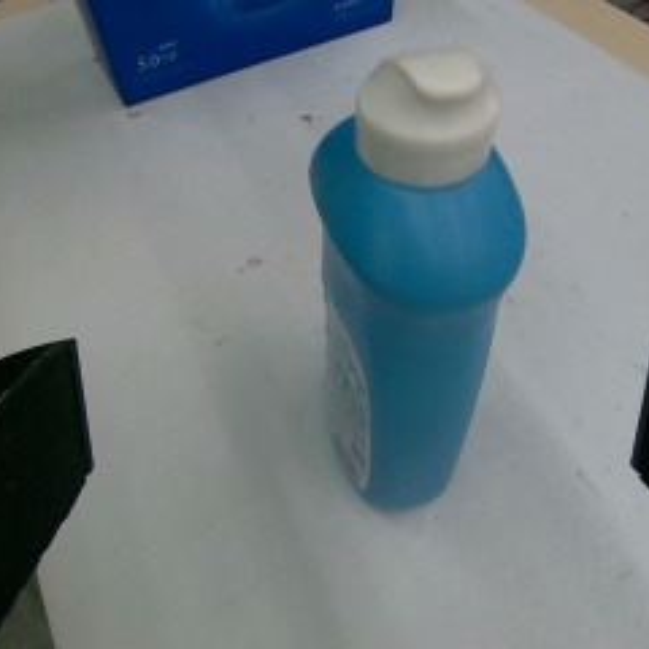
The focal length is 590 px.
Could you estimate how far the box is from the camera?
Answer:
Roughly 17.4 inches.
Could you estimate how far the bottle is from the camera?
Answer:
Roughly 5.4 inches.
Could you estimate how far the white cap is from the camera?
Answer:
Roughly 4.8 inches.
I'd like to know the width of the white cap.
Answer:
Roughly 1.2 inches.
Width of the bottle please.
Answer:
Roughly 2.1 inches.
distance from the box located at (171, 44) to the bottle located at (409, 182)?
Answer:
Roughly 14.7 inches.
